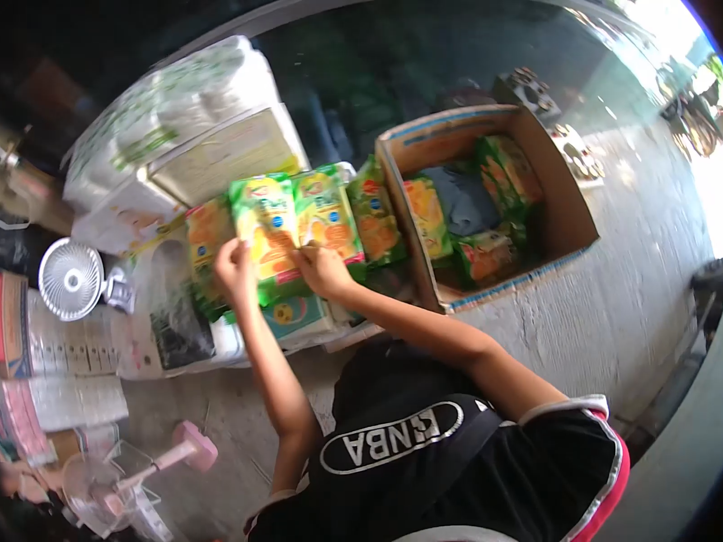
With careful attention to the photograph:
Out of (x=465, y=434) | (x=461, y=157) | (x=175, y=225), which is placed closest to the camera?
(x=465, y=434)

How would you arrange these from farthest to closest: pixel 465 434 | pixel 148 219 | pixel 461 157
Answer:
pixel 461 157, pixel 148 219, pixel 465 434

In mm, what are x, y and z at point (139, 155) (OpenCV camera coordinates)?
(-355, -186, 310)

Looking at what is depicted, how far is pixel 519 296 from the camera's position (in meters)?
1.340

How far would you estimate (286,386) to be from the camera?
1.190 feet

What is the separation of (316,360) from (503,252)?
974 millimetres

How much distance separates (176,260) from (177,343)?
0.604ft

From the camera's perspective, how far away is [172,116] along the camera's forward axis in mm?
287

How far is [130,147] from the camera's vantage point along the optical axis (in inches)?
11.17

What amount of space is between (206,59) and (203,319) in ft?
1.564

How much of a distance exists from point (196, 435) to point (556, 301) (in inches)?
88.39

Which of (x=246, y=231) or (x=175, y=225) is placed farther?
(x=175, y=225)

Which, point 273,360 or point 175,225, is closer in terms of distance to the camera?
point 273,360

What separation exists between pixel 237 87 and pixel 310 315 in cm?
46.2

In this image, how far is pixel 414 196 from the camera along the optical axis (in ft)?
2.228

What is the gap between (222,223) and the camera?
485 mm

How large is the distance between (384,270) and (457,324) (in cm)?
29.2

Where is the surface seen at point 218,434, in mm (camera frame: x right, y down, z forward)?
(-826, 965, 1263)

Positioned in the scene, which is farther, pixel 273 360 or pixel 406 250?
pixel 406 250

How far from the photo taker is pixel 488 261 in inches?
25.83

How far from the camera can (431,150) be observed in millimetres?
645

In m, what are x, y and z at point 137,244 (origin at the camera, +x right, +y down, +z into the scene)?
(-0.523, -0.063, 0.493)

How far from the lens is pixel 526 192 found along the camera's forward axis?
1.984ft
